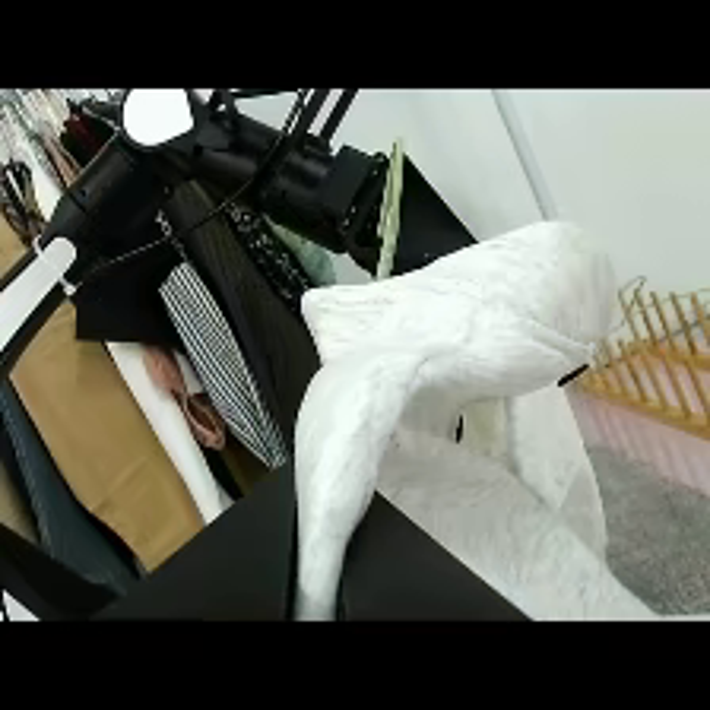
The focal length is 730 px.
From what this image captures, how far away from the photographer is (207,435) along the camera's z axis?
1.061m

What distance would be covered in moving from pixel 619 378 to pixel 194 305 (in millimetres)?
645

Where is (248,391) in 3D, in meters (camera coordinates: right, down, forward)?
(-0.087, -0.002, 1.061)

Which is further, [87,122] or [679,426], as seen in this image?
[87,122]

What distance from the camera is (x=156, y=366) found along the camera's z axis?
3.443 feet

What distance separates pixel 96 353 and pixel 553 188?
0.886m

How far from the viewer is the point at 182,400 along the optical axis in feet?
3.479

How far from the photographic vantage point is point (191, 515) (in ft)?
3.641

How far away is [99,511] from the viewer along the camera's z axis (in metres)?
1.059

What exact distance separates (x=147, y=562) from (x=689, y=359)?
2.745ft

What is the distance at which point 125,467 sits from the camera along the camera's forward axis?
3.532ft

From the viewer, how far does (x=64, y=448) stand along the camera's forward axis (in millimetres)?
1043

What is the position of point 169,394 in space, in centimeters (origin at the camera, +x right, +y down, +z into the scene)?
(-20.2, 0.3, 105.5)

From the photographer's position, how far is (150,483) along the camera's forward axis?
3.574 feet

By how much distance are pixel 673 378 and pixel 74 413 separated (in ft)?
2.772

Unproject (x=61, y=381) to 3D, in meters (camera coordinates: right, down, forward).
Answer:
(-0.353, -0.016, 1.042)

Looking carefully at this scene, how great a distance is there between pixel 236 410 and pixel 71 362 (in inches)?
9.70

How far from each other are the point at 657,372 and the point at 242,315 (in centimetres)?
60.7

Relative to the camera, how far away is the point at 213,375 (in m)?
1.058
